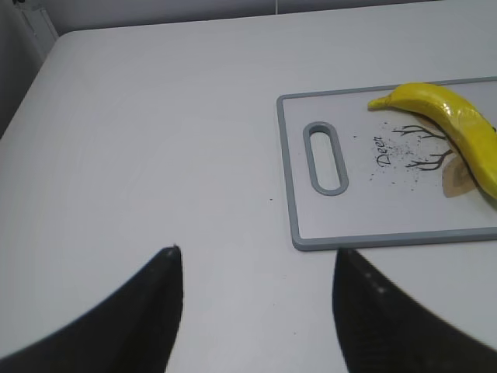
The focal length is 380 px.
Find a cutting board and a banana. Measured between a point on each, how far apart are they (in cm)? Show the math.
Cutting board: pixel (396, 188), depth ≈ 40.3 cm
Banana: pixel (468, 130), depth ≈ 40.9 cm
Difference in the image plane ≈ 10.0 cm
Depth difference = 40.9 − 40.3 = 0.6 cm
Total distance = √(difference in the image plane² + depth difference²) = √(10.0² + 0.6²) = 10.0 cm
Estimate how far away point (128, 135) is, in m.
0.494
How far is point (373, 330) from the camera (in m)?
0.086
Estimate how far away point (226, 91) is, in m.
0.535
